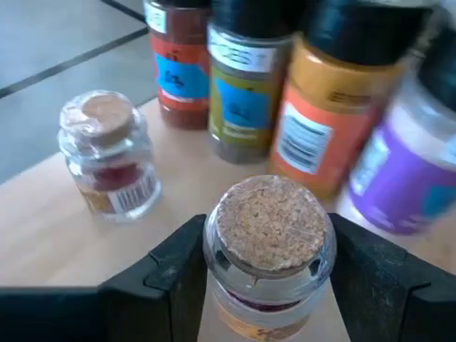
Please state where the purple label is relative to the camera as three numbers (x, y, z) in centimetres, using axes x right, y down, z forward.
(7.1, 0.7, 12.8)
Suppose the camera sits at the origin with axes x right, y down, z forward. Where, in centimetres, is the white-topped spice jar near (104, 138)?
(-5.5, -1.5, 12.7)
